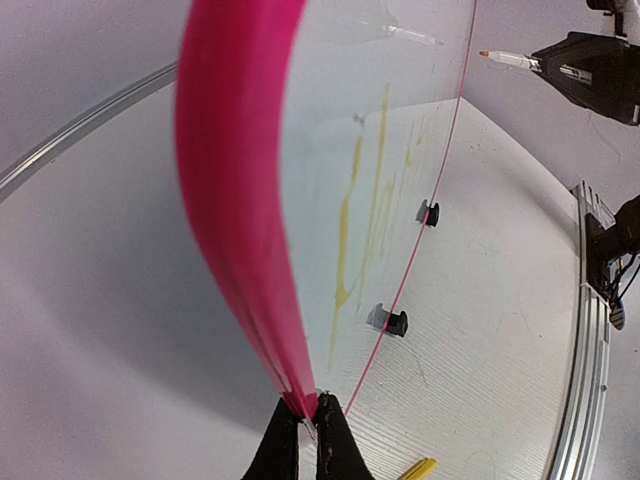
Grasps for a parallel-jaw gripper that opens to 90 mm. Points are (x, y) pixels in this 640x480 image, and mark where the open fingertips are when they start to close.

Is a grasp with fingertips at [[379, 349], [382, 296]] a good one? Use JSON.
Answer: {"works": false, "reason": "slips"}

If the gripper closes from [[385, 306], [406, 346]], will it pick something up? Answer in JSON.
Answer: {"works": true}

